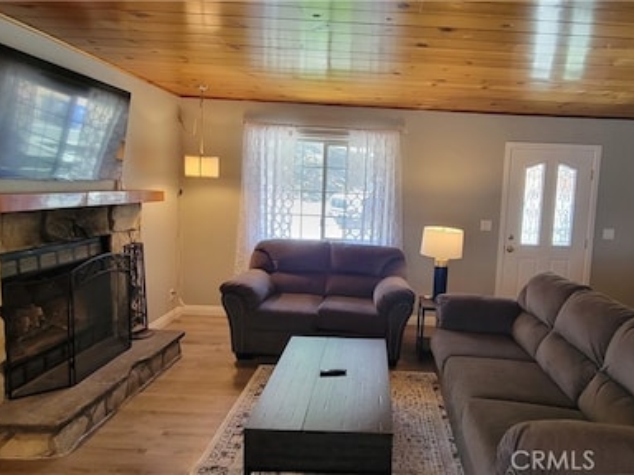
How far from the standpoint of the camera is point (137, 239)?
4.23 meters

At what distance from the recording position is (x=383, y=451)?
6.38ft

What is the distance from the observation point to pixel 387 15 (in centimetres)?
227

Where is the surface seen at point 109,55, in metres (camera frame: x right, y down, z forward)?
(-1.36, -1.23, 3.51)

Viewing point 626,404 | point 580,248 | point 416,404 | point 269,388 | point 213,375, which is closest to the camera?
point 626,404

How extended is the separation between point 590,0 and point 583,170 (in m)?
3.34

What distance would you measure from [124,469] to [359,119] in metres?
3.60

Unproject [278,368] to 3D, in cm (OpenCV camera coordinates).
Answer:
(-19, 70, 267)

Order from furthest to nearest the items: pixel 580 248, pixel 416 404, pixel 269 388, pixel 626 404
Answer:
1. pixel 580 248
2. pixel 416 404
3. pixel 269 388
4. pixel 626 404

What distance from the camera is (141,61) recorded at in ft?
11.9

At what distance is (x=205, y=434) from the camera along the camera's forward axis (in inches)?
113

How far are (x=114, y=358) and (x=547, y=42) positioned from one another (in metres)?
3.35

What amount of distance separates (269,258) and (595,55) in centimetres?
308

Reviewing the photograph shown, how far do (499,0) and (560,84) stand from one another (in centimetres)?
172

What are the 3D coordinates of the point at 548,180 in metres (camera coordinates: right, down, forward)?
(2.43, -0.60, 4.82)

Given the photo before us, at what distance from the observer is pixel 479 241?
499 cm

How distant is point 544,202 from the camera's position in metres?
4.85

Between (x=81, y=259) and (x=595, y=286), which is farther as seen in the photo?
(x=595, y=286)

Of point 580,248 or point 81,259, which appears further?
point 580,248

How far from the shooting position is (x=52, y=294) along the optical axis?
10.7 feet

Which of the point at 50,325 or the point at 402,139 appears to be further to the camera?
the point at 402,139

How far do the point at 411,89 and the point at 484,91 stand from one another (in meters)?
0.59

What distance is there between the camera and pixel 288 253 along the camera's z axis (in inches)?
180
